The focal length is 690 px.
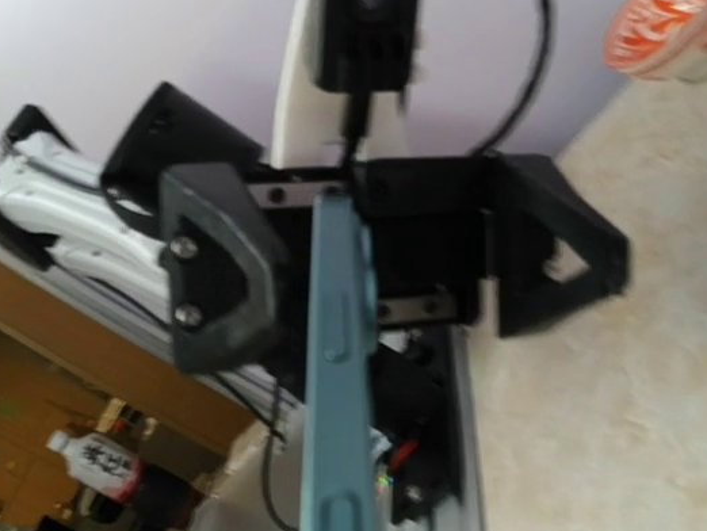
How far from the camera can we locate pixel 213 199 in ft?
0.604

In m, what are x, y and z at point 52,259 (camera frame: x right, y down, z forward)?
(-0.239, -0.005, 0.519)

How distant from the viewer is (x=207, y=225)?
0.605 feet

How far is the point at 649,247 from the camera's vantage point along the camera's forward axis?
0.437 meters

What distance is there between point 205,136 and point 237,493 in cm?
65.2

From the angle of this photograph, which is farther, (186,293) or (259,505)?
(259,505)

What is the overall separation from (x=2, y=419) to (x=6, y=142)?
6979 millimetres

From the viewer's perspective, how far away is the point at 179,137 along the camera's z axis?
11.36 inches

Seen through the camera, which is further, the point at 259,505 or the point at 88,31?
the point at 259,505

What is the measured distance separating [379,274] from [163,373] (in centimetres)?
154.9

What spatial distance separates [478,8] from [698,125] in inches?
9.28

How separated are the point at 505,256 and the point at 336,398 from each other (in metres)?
0.172

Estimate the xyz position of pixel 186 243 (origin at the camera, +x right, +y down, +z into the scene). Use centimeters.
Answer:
(-5.0, -0.7, 20.1)

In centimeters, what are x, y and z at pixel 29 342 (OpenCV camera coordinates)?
(-78.9, 18.8, 157.8)

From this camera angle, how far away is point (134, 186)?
0.289 meters

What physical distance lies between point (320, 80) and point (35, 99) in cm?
55.9

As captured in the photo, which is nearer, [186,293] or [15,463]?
[186,293]

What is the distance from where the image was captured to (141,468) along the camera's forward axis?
0.940 metres

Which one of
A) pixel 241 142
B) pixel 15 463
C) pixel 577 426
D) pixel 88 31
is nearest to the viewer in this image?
pixel 241 142

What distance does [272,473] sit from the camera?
0.780 m

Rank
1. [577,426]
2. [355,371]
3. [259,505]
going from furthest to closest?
1. [259,505]
2. [577,426]
3. [355,371]

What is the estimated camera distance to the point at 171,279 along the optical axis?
0.678 feet

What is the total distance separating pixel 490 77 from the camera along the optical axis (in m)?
0.636
